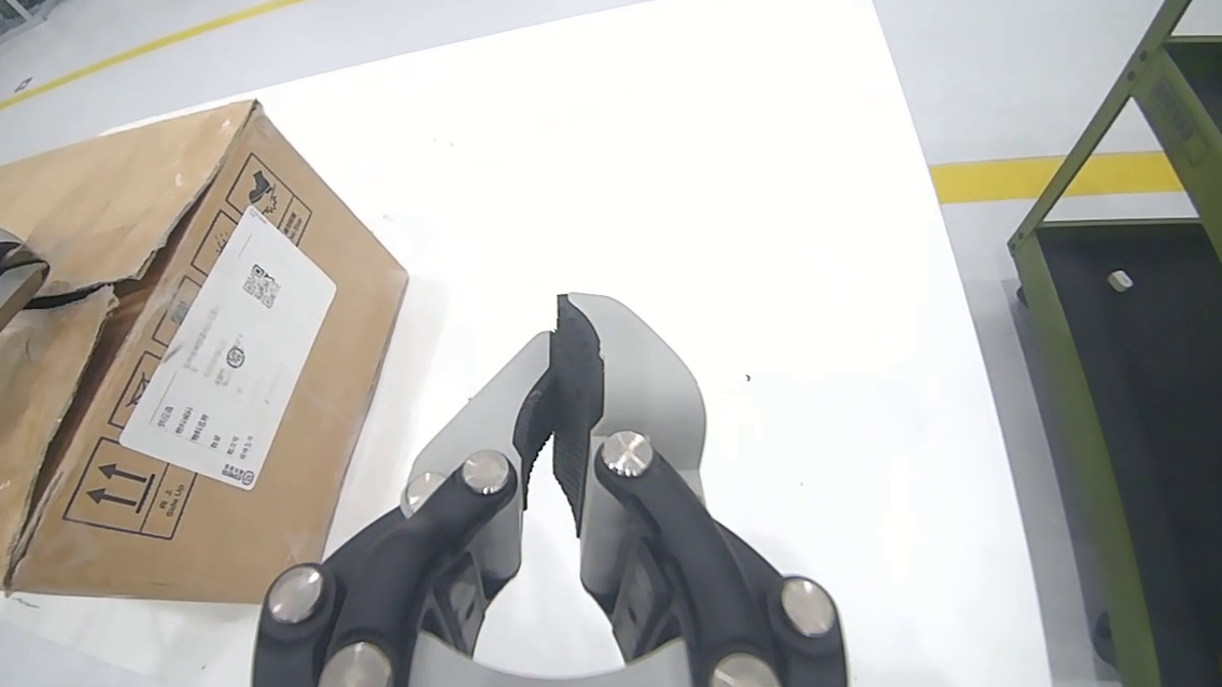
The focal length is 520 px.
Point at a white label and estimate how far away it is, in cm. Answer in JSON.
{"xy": [211, 408], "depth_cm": 24.5}
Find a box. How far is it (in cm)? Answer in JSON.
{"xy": [25, 487], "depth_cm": 18.0}
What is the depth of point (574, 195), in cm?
39.5
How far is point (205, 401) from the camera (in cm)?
24.2
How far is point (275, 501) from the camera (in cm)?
27.9
